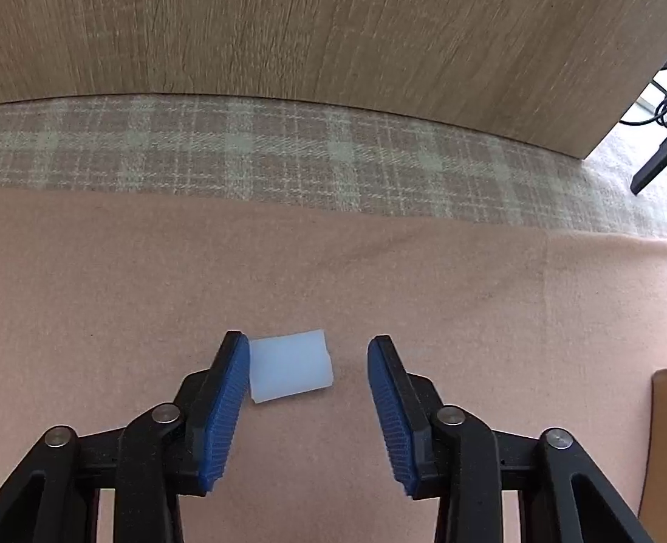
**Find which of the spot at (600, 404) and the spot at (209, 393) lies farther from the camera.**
spot at (600, 404)

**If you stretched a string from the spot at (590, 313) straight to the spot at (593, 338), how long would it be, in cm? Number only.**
1.5

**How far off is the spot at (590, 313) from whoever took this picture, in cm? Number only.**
17.8

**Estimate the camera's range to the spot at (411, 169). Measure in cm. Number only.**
17.1

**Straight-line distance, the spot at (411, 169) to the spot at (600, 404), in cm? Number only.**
17.3

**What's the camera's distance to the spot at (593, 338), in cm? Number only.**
17.4

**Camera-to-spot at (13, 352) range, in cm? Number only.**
10.3

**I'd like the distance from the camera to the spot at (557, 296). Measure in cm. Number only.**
17.3

